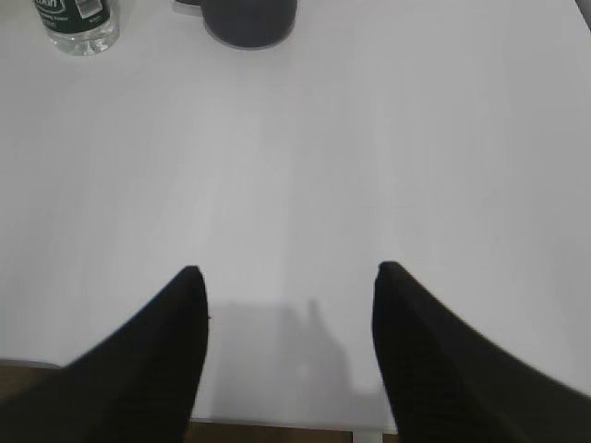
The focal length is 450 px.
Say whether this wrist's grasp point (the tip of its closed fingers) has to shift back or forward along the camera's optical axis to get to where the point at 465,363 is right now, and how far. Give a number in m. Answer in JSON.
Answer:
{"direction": "back", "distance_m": 0.047}

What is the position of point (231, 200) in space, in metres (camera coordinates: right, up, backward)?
(-0.047, 0.003, -0.322)

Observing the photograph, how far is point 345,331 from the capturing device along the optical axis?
0.890 feet

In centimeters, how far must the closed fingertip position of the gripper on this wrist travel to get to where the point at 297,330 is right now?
15.9

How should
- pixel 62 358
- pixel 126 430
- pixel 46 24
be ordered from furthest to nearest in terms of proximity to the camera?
1. pixel 46 24
2. pixel 62 358
3. pixel 126 430

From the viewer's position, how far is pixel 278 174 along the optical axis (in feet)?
1.09

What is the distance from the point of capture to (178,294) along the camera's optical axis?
0.326 ft

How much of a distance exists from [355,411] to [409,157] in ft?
0.60

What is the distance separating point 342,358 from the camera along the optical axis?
0.863ft

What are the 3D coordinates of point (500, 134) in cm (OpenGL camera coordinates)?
(15.7, 5.5, -35.3)

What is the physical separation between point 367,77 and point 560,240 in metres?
0.19

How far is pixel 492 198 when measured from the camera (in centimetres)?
32.2

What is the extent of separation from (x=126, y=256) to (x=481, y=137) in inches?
10.80

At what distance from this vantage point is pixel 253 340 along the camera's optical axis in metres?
0.27

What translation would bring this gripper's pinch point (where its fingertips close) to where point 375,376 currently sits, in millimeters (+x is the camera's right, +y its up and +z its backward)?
(45, -72, -137)

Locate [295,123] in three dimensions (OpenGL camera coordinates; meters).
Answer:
(-0.001, 0.065, -0.359)

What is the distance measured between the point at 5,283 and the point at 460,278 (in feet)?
0.96

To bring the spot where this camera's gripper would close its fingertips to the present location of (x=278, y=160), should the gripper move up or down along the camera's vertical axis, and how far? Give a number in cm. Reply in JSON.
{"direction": "up", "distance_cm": 5.9}

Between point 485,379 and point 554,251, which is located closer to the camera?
point 485,379

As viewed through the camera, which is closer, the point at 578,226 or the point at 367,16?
the point at 578,226

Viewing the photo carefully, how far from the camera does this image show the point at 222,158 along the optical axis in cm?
34.3

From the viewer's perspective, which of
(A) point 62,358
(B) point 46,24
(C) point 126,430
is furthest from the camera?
(B) point 46,24

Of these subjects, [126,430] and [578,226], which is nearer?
[126,430]

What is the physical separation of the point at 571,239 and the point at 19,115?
41.7cm

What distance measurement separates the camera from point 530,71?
1.283 ft

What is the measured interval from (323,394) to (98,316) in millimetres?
145

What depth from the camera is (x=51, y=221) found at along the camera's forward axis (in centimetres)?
31.8
